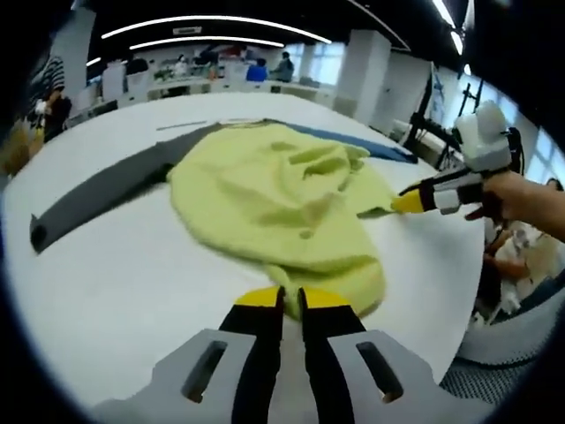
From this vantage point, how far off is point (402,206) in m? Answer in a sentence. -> I'd estimate 0.214 m.
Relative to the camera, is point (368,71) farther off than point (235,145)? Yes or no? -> yes
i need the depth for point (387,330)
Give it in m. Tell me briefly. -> Somewhere near 0.104 m.
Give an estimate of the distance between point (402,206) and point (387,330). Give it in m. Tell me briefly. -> Around 0.162 m.
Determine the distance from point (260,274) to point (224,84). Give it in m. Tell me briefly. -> Straight line: 2.407 m.
